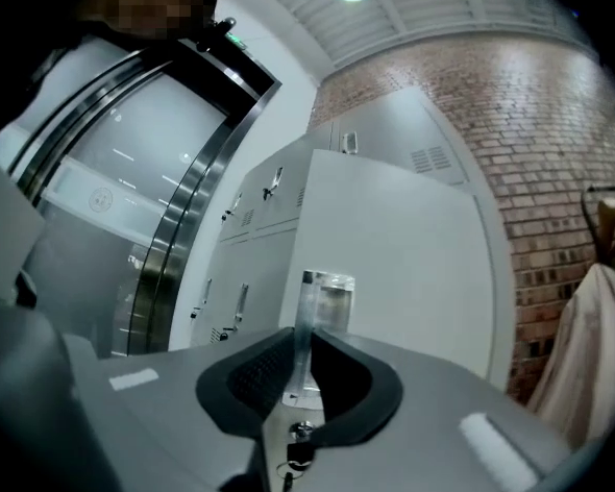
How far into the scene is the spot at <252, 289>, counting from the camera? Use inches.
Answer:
Its depth is about 15.8 in.
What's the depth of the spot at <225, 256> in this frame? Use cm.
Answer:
It's roughly 58.1 cm from the lens.
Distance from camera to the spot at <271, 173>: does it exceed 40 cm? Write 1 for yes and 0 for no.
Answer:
1
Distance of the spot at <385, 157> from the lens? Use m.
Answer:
0.300 m.
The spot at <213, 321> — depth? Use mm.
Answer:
471 mm.
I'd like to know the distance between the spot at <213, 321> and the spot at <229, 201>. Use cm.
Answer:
I get 60.5 cm.
